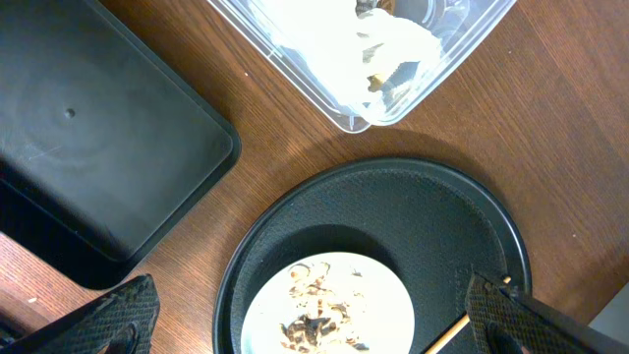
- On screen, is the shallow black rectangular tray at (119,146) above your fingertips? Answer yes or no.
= Yes
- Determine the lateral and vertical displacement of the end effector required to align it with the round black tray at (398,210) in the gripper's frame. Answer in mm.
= 90 to the right and 113 down
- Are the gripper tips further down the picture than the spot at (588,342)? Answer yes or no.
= No
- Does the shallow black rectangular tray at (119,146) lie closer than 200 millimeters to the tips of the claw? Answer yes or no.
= No
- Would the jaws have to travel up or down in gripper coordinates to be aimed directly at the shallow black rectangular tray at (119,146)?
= down
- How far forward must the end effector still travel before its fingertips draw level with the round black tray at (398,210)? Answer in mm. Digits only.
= 227
